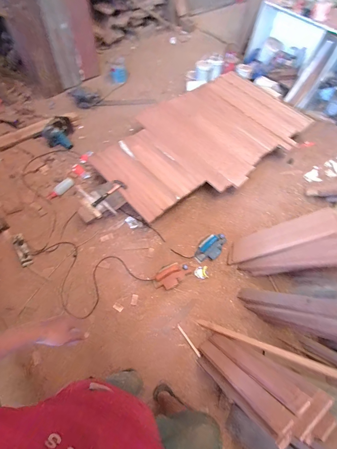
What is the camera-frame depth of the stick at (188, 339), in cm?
137.3
